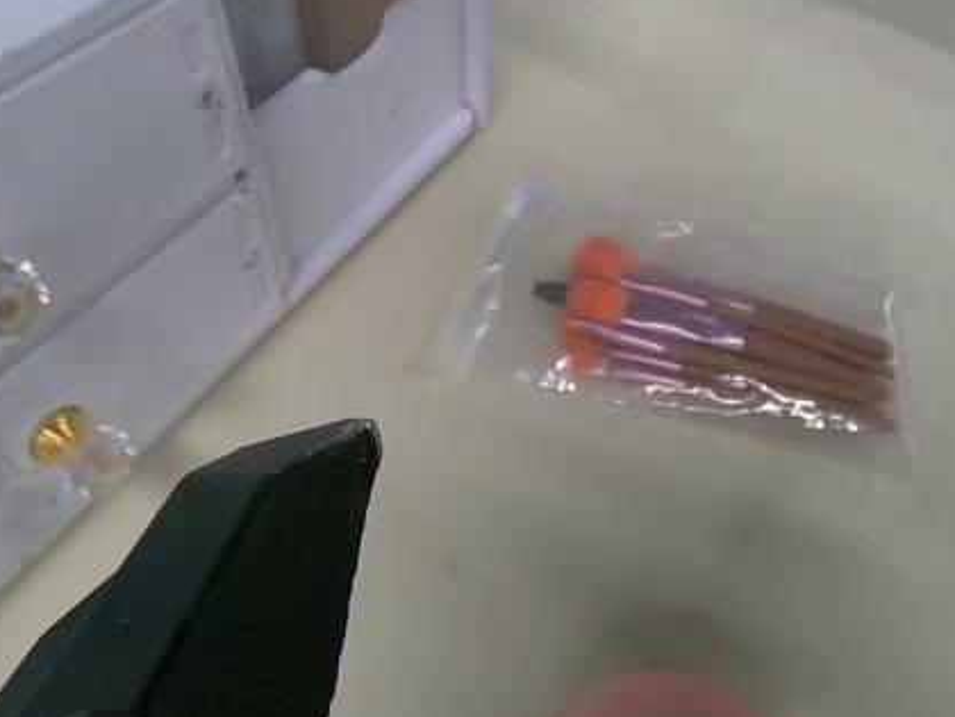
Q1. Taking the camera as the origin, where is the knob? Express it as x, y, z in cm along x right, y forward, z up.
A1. (-12.3, 20.6, -1.5)

